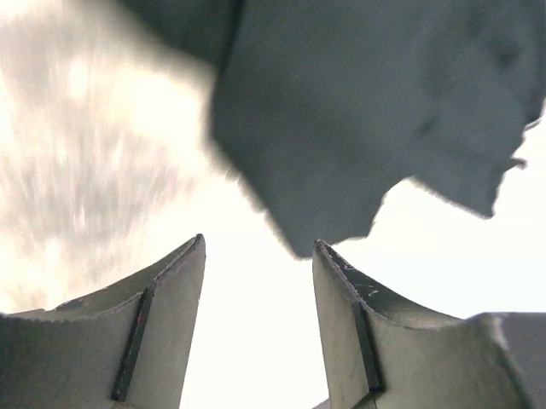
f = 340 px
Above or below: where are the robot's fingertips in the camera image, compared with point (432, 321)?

above

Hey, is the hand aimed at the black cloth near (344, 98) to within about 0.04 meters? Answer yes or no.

no

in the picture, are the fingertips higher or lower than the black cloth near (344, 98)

lower

